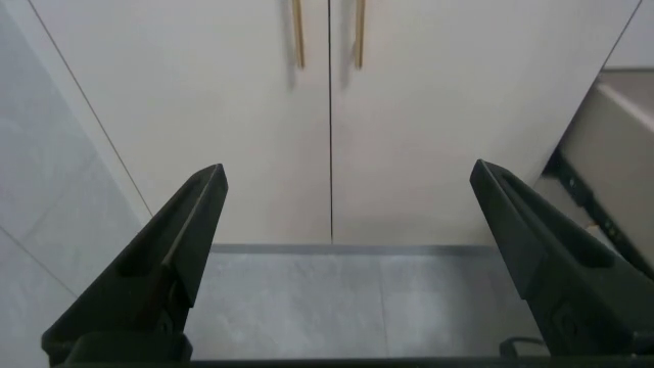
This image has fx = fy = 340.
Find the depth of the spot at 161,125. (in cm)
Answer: 59 cm from the camera.
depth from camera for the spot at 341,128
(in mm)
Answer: 584 mm or so.
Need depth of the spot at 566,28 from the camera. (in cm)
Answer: Close to 45 cm.
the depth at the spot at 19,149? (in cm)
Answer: That's 49 cm.
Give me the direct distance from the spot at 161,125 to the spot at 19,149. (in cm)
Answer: It comes to 20 cm.
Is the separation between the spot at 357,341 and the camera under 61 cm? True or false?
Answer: false
